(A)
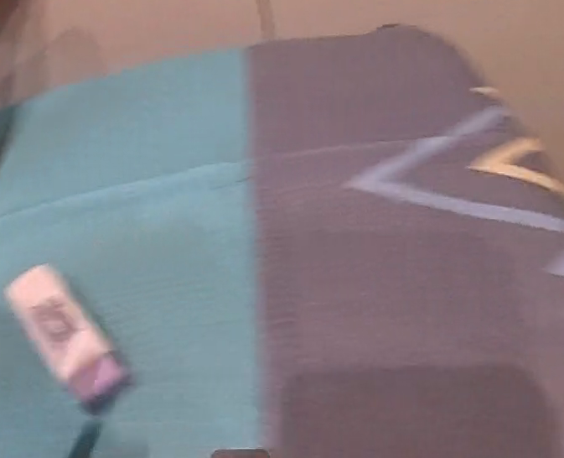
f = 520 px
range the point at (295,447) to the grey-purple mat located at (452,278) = 9 cm.
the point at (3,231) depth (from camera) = 27 cm.
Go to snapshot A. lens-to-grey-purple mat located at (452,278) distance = 20 cm.
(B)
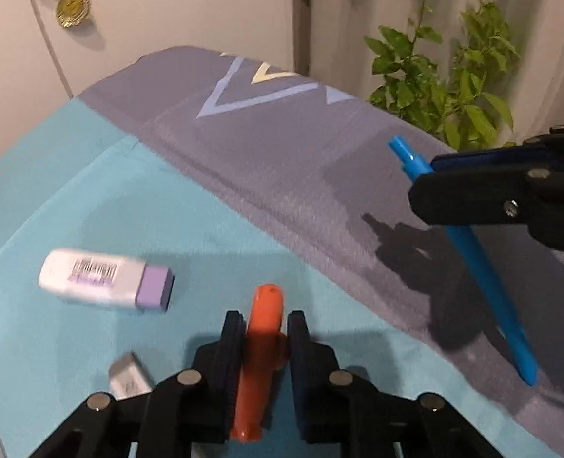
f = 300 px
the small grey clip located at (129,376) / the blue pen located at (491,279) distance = 15 cm.
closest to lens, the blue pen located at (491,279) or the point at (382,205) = The blue pen located at (491,279).
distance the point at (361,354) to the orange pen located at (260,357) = 4 cm.
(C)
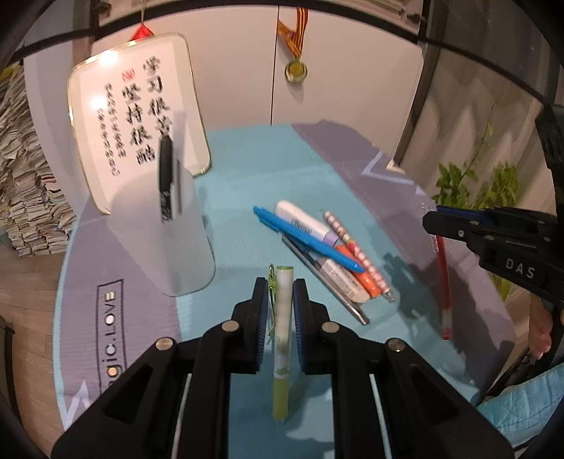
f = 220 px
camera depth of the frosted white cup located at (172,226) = 12 cm.
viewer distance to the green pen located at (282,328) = 11 cm.
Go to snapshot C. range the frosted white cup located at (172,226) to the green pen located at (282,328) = 9 cm.
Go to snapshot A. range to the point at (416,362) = 17 cm.
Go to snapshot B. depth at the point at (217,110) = 22 cm.
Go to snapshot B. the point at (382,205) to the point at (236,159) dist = 9 cm.
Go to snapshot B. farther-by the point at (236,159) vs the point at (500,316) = 9 cm.
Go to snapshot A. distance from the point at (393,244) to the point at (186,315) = 9 cm.
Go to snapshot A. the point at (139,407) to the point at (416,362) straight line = 10 cm.
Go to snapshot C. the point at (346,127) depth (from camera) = 48 cm.
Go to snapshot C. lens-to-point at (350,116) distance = 63 cm.
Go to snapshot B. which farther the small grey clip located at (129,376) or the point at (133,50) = The point at (133,50).
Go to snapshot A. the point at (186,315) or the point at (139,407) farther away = The point at (186,315).
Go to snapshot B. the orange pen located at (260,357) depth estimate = 11 cm.
